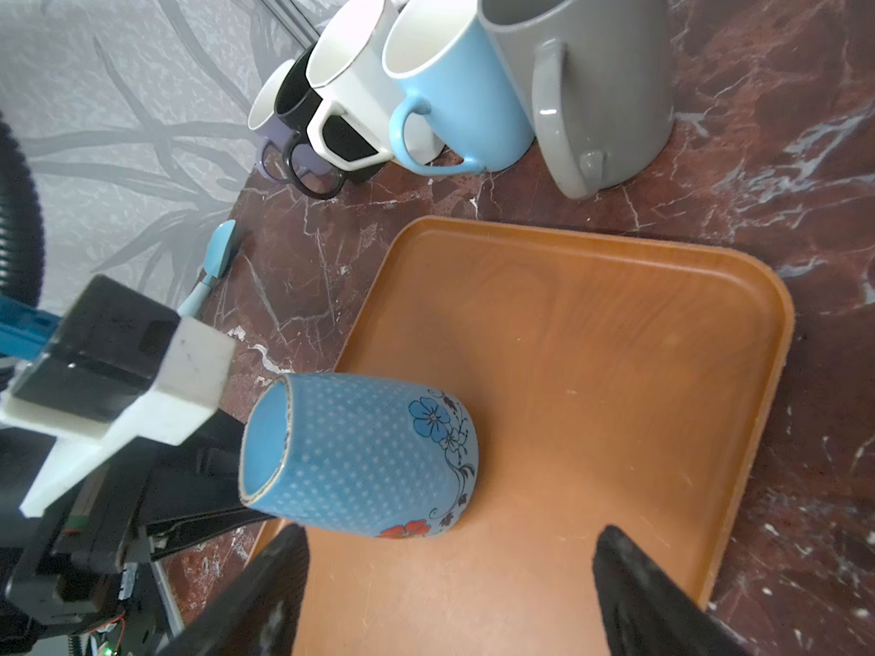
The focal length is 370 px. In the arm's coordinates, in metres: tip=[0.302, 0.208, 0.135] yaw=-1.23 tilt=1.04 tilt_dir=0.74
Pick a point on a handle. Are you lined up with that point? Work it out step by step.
Handle: at (577, 174)
Going straight down, the gripper lands at: (574, 531)
Gap right in the picture ≈ 0.043 m
Gap up in the picture ≈ 0.147 m
Picture right, in the arm's axes = (cos(yaw), sin(yaw)) = (cos(-1.23), sin(-1.23)) = (0.334, -0.942)
Picture up, in the arm's axes = (-sin(yaw), cos(yaw)) = (0.942, 0.334)
Move = gap right × picture right + gap up × picture up = 0.043 × (0.334, -0.942) + 0.147 × (0.942, 0.334) = (0.153, 0.009) m
New position = tip + move = (0.302, 0.208) + (0.153, 0.009) = (0.455, 0.217) m
Length of the move = √(0.153² + 0.009²) = 0.153 m
Lined up (within 0.02 m)? 0.153 ≥ 0.02, so no
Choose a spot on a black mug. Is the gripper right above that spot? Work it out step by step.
Black mug: at (296, 117)
Going straight down, the gripper lands at: (574, 531)
Gap right in the picture ≈ -0.180 m
Gap up in the picture ≈ 0.323 m
Picture right, in the arm's axes = (cos(yaw), sin(yaw)) = (cos(-1.23), sin(-1.23)) = (0.334, -0.942)
Picture up, in the arm's axes = (-sin(yaw), cos(yaw)) = (0.942, 0.334)
Move = gap right × picture right + gap up × picture up = -0.180 × (0.334, -0.942) + 0.323 × (0.942, 0.334) = (0.244, 0.277) m
New position = tip + move = (0.302, 0.208) + (0.244, 0.277) = (0.546, 0.485) m
Length of the move = √(0.244² + 0.277²) = 0.369 m
Lined up (within 0.02 m)? 0.369 ≥ 0.02, so no
